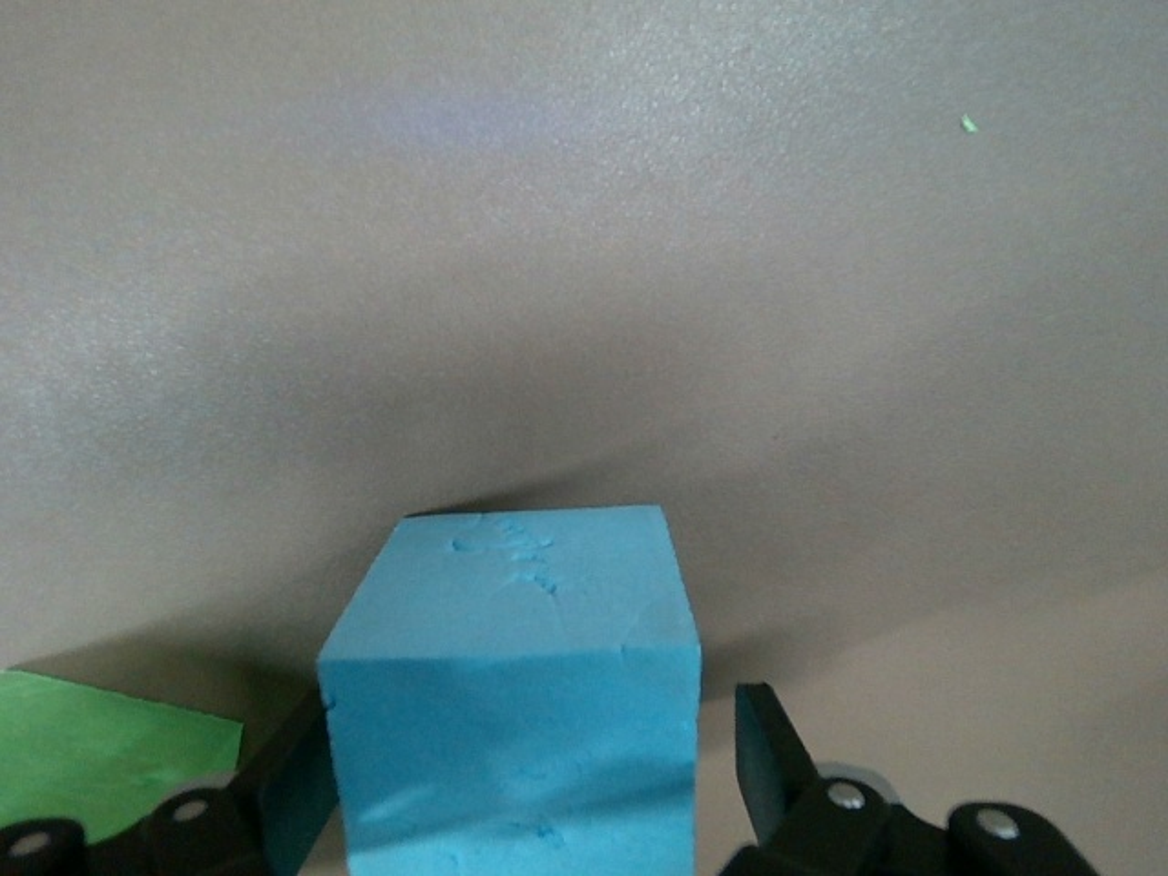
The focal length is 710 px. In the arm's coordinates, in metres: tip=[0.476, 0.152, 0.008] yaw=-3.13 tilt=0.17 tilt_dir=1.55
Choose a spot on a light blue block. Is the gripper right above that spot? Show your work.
Light blue block: at (513, 721)
Where the gripper would land: (541, 698)
Error right in the image: about -0.001 m
Error up in the image: about 0.028 m (as if seen from straight overhead; perspective puts the point's pixel below the landing spot)
Image right, in the arm's axes = (cos(yaw), sin(yaw)) = (cos(-3.13), sin(-3.13)) = (-1.000, -0.012)
Image up, in the arm's axes = (-sin(yaw), cos(yaw)) = (0.012, -1.000)
Move = error right * image right + error up * image up = -0.001 * (-1.000, -0.012) + 0.028 * (0.012, -1.000) = (0.001, -0.028) m
Goal = tip + move = (0.476, 0.152) + (0.001, -0.028) = (0.477, 0.124) m
Distance to move = sqrt(0.001^2 + (-0.028)^2) = 0.028 m
Lined up (within 0.02 m)? 0.028 >= 0.02, so no
